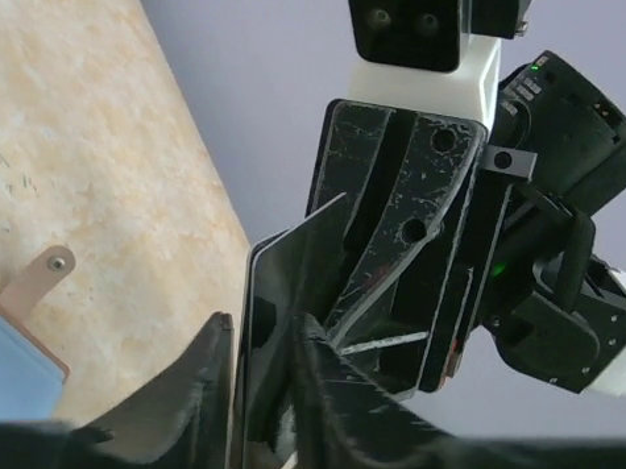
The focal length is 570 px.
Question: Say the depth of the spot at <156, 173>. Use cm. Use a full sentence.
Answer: The spot at <156, 173> appears at a camera distance of 57.7 centimeters.

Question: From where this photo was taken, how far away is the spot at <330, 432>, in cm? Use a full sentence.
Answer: Seen from the camera, the spot at <330, 432> lies at a depth of 7.4 centimeters.

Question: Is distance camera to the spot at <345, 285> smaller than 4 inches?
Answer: no

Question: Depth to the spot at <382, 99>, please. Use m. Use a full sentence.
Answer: Seen from the camera, the spot at <382, 99> lies at a depth of 0.226 meters.

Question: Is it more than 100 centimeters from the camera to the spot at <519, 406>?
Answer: no

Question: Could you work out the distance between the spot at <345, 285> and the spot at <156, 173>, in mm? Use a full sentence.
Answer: The spot at <156, 173> lies at a distance from the spot at <345, 285> of about 439 millimeters.

